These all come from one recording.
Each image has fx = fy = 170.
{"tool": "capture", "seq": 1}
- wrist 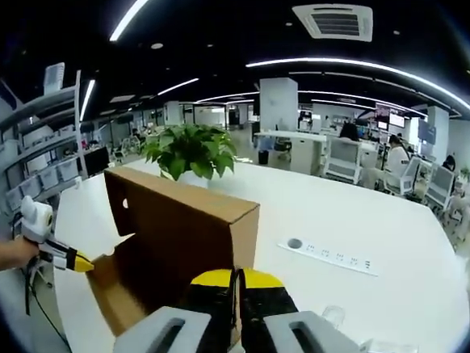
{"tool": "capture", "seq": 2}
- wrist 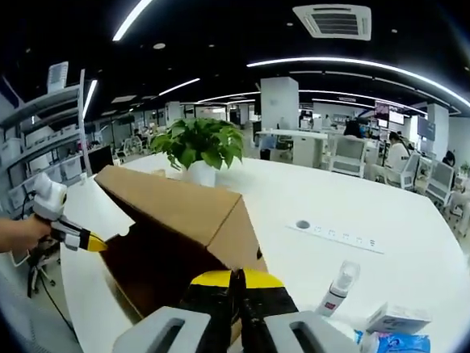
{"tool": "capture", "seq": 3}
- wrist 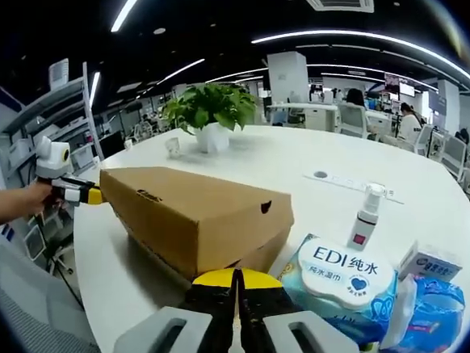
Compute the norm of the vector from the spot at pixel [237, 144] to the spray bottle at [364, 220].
roughly 68cm

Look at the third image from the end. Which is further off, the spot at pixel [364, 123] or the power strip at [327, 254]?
Farther: the spot at pixel [364, 123]

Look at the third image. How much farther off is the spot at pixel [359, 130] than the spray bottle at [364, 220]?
I'd say 155cm.

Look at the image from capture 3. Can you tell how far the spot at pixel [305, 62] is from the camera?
Depth: 434cm.

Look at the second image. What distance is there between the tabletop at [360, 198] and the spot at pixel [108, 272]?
86cm

